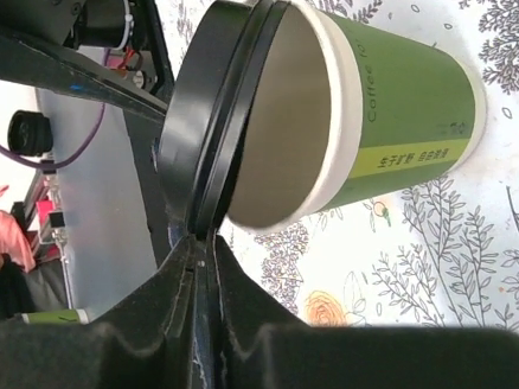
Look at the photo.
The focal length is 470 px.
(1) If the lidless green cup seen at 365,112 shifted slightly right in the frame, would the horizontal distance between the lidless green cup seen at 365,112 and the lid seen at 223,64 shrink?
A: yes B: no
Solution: B: no
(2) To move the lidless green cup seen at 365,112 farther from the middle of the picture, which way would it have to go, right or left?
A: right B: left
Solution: A: right
